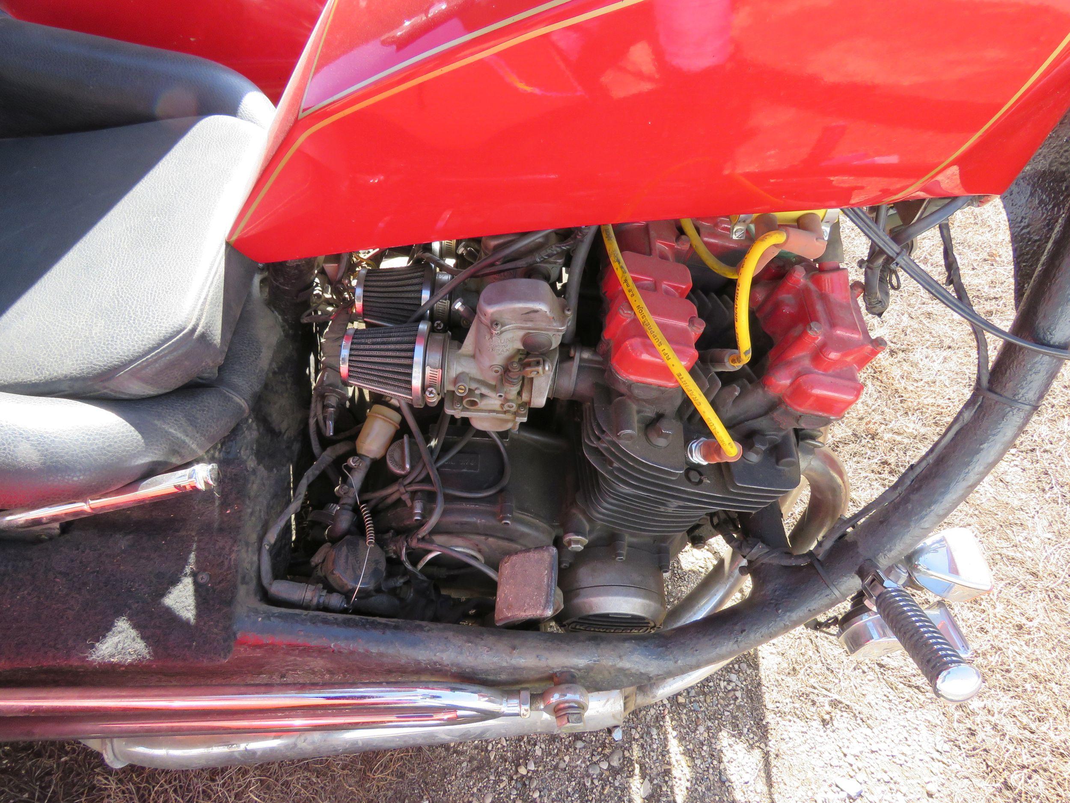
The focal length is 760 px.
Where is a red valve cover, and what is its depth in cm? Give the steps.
Location: (813, 337)
Edges: (796, 264), (833, 418)
Span in the image = sqrt((833 - 796)^2 + (418 - 264)^2) = 158 px
Physical span: about 12.9 cm
Depth = focal length * physical span / span in the image = 760 * 12.9 / 158 = 62.1 cm
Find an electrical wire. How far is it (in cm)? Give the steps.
Location: (666, 348)
Edges: (601, 228), (732, 455)
Span in the image = sqrt((732 - 601)^2 + (455 - 228)^2) = 262 px
Physical span: about 20.6 cm
Depth = focal length * physical span / span in the image = 760 * 20.6 / 262 = 59.8 cm
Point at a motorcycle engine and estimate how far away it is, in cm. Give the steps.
Location: (595, 403)
Edges: (394, 441), (882, 347)
Span in the image = sqrt((882 - 394)^2 + (441 - 347)^2) = 497 px
Physical span: about 43.5 cm
Depth = focal length * physical span / span in the image = 760 * 43.5 / 497 = 66.5 cm
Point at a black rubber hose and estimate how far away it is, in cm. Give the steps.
Location: (577, 281)
Edges: (565, 343), (591, 226)
Span in the image = sqrt((591 - 565)^2 + (343 - 226)^2) = 120 px
Physical span: about 10.0 cm
Depth = focal length * physical span / span in the image = 760 * 10.0 / 120 = 63.3 cm
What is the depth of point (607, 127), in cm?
50.5
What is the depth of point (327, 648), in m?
0.673
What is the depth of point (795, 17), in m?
0.459
